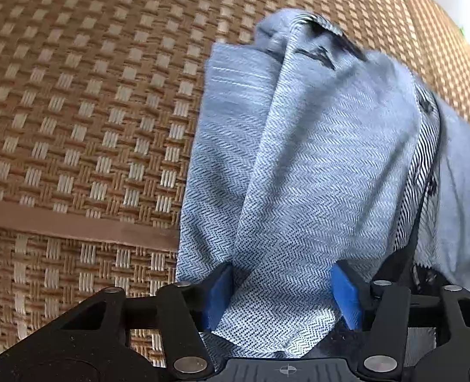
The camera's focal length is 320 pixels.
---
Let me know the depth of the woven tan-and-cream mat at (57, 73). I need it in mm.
182 mm.
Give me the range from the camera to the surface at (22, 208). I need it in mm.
165 mm.
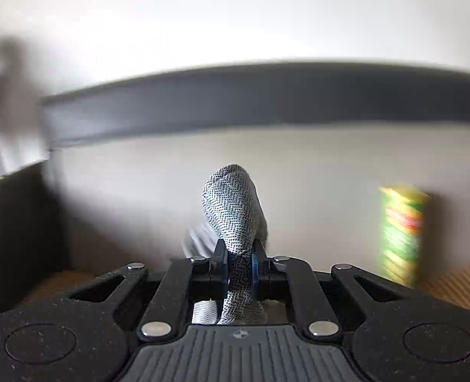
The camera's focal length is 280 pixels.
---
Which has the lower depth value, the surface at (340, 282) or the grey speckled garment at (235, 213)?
The surface at (340, 282).
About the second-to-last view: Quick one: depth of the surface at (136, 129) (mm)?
200 mm.
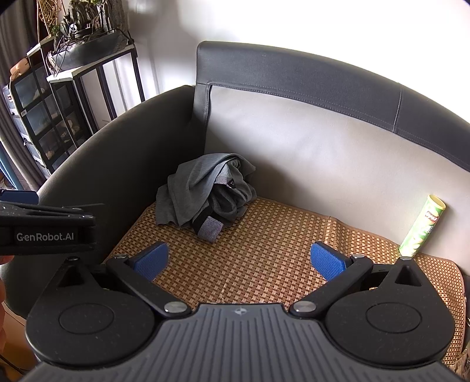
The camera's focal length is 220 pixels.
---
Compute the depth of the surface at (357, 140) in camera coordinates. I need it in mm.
495 mm.
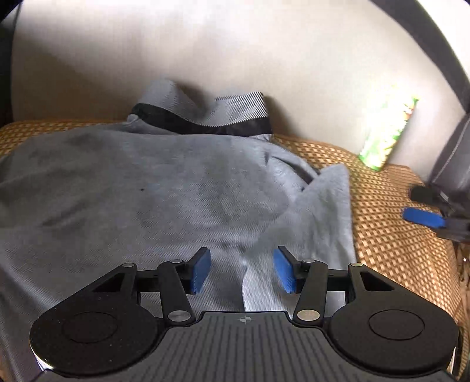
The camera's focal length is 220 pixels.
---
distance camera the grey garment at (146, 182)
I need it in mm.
205 mm.
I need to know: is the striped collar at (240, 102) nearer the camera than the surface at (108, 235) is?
No.
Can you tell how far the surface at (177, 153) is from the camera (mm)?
234 mm.
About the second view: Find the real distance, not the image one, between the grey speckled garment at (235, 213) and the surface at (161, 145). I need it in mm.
432 mm.
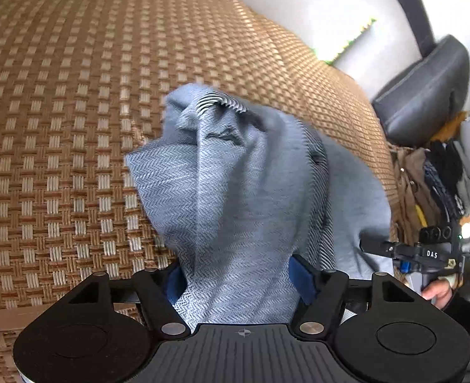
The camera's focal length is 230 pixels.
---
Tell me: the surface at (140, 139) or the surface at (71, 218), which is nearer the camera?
The surface at (71, 218).
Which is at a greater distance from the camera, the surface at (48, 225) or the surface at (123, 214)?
The surface at (123, 214).
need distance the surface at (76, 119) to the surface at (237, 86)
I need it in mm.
192 mm.
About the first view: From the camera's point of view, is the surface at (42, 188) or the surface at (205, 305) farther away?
The surface at (42, 188).
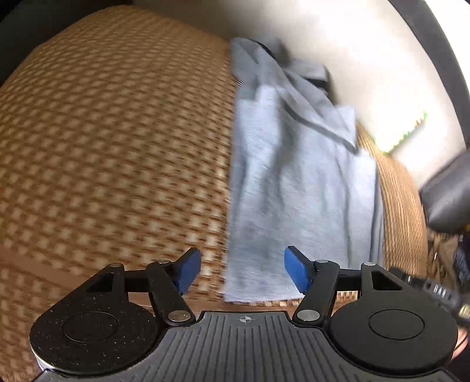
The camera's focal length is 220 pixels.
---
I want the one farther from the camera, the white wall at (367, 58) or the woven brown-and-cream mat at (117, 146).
The white wall.
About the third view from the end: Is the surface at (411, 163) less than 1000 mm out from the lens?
Yes.
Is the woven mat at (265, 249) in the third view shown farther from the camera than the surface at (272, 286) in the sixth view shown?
Yes.
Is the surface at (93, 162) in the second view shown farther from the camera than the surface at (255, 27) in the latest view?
Yes.
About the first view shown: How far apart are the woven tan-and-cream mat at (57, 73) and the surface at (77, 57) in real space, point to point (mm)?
19 mm.
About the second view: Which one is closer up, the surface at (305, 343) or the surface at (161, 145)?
The surface at (305, 343).
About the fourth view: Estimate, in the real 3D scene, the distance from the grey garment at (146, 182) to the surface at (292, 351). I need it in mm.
200 mm.
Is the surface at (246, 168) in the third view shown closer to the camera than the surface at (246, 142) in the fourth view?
No.
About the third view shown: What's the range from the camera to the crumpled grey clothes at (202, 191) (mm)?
567 mm.
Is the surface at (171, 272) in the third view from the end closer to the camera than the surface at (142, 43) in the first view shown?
Yes.
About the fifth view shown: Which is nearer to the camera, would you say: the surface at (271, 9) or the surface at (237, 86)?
The surface at (237, 86).
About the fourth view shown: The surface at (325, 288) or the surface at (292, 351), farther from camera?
The surface at (325, 288).
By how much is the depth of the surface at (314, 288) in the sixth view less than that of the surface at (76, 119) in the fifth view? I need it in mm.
74 mm.
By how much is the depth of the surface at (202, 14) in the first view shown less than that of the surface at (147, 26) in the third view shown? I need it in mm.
382 mm.
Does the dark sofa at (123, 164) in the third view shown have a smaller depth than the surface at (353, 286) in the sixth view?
No.
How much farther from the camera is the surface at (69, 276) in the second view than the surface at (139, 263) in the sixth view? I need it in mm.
432 mm.
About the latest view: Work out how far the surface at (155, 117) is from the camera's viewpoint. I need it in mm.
189 mm.
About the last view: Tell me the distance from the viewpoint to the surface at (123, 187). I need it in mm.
158 mm.
